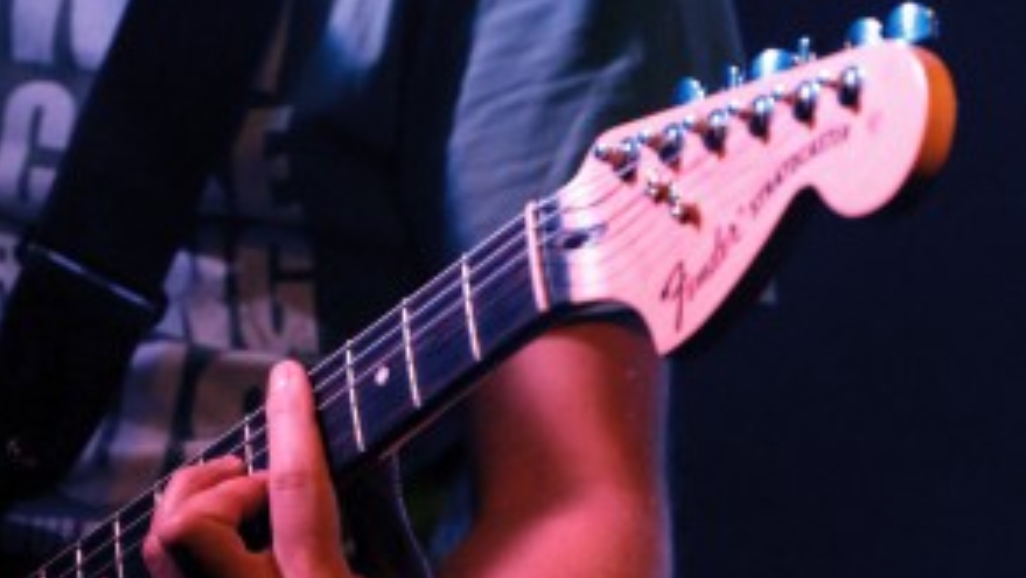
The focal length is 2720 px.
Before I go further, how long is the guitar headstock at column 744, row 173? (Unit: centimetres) 16.5 centimetres.
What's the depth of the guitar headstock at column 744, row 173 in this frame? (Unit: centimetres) 99.4 centimetres.
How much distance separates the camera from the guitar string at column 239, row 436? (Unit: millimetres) 1156 millimetres.
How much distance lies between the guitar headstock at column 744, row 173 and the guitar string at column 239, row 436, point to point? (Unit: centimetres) 26.2 centimetres.
